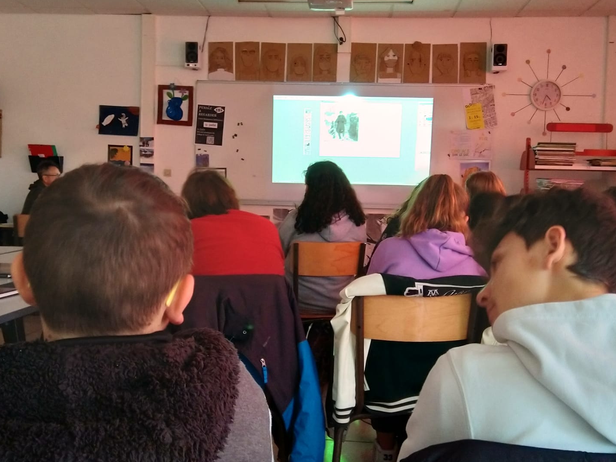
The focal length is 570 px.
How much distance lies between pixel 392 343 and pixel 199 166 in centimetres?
374

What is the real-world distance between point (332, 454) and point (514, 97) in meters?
3.88

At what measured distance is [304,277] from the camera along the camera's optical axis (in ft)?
8.90

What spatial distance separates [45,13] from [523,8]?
4.23 m

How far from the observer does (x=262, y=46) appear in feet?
16.7

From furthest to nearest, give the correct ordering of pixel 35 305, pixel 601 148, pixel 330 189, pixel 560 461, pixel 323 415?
pixel 601 148 > pixel 330 189 > pixel 323 415 > pixel 35 305 > pixel 560 461

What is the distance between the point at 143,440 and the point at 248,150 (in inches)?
185

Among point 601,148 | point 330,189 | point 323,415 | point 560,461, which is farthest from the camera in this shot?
point 601,148

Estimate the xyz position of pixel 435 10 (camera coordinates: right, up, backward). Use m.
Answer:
(1.07, 1.86, -4.78)

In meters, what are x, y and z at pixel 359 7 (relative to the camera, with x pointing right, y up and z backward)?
(0.43, 1.86, -4.70)

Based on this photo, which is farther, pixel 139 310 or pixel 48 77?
pixel 48 77

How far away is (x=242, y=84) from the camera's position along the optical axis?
5.12m

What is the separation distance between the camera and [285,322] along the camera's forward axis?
5.56 ft

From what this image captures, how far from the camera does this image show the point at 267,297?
167 cm

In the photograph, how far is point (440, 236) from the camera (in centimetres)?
219

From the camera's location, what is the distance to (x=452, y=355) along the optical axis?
0.73 metres

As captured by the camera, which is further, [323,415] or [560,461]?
[323,415]

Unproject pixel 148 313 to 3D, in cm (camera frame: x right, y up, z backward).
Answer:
(-21, -11, -74)

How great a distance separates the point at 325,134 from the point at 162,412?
4.71m

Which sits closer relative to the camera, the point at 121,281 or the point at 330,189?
the point at 121,281

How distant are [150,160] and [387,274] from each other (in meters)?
3.92

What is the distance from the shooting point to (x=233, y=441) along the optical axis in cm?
68

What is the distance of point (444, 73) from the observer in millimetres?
4994
